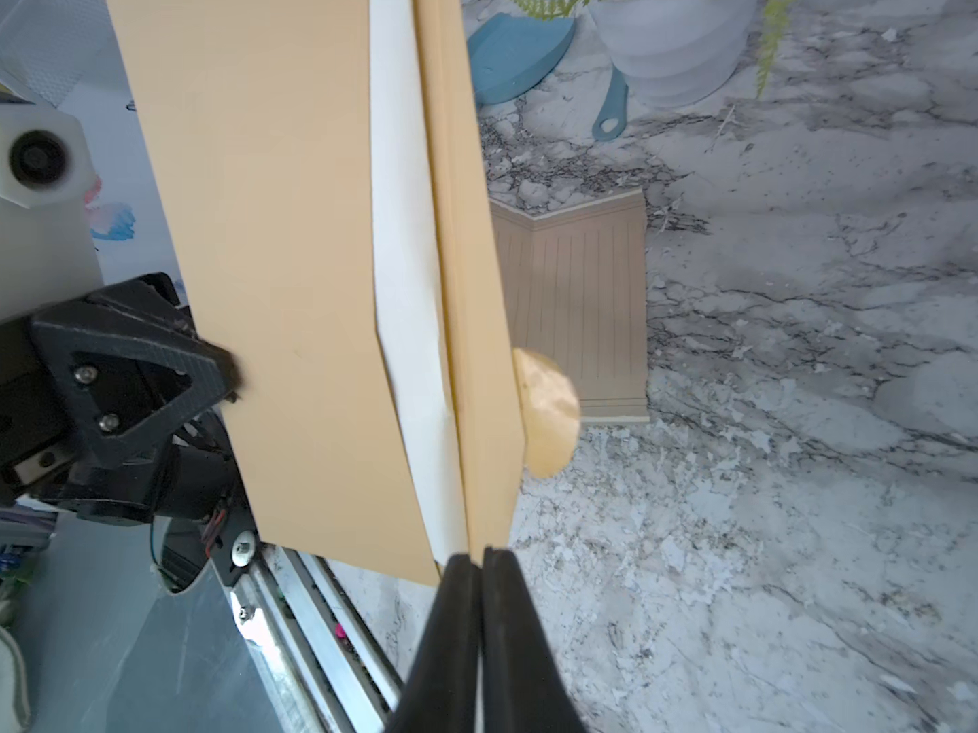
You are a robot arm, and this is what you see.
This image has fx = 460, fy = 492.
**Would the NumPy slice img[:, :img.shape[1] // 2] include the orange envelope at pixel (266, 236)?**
yes

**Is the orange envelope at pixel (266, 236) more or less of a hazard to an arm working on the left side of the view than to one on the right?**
more

